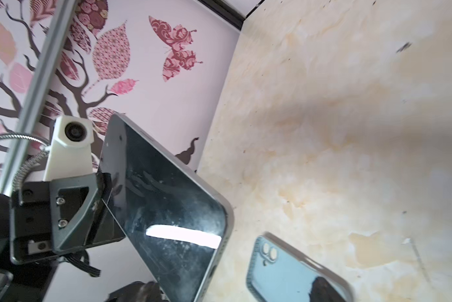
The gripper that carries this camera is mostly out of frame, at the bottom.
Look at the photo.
Give the fingertip-relative position of the phone at (x=173, y=216), gripper frame. [centimetres] Answer: 3.5 cm to the left, then 0.3 cm up, then 4.4 cm forward
